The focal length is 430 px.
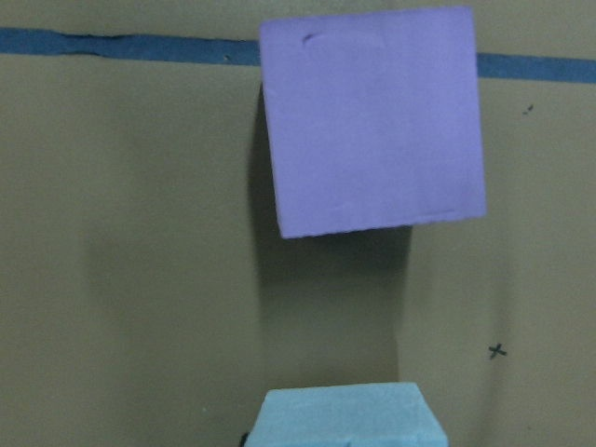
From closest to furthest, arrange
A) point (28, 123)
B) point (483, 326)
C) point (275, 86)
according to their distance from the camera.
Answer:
point (275, 86)
point (28, 123)
point (483, 326)

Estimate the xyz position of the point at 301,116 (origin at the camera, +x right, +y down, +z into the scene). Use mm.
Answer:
(1, -29, 118)

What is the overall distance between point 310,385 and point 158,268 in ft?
0.27

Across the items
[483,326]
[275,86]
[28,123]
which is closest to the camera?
[275,86]

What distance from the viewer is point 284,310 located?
0.18 metres

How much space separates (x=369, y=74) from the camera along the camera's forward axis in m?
0.12

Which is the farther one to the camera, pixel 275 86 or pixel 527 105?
pixel 527 105

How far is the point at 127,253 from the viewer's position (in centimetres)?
17.6

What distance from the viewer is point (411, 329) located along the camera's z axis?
18.9 cm

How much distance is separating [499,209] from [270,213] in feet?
0.33

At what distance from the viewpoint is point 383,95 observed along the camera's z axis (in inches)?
4.70

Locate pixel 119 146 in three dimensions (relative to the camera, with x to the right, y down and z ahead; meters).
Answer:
(-0.072, -0.030, 0.172)

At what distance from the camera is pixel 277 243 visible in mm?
181

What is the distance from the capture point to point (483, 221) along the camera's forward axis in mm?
187

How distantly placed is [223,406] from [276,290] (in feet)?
0.18

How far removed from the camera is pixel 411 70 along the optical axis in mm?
119

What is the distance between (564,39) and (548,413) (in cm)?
16.7

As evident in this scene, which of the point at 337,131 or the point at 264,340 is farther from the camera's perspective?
the point at 264,340

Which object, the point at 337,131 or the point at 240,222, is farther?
the point at 240,222

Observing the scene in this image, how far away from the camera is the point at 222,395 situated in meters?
0.18

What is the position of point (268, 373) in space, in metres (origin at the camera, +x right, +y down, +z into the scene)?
(-0.013, 0.065, 0.185)

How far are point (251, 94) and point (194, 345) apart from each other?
0.11 metres

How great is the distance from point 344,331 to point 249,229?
6.0cm
